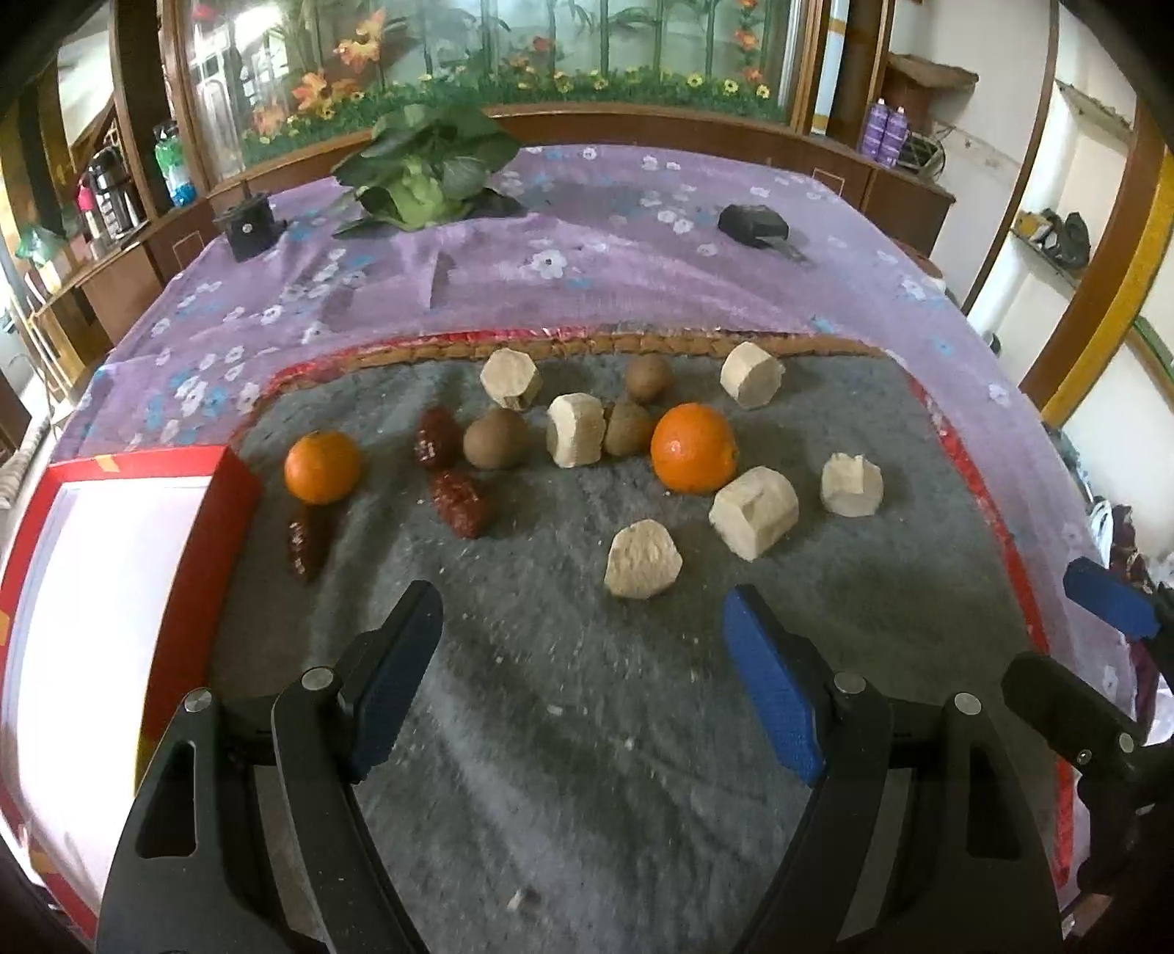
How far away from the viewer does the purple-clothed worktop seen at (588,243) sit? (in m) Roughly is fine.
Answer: 0.28
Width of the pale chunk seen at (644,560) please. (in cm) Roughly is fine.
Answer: 3
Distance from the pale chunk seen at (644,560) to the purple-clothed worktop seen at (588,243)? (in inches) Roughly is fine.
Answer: 9
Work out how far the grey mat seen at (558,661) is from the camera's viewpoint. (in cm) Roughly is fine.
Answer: 14
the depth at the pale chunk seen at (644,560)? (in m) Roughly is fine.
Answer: 0.15
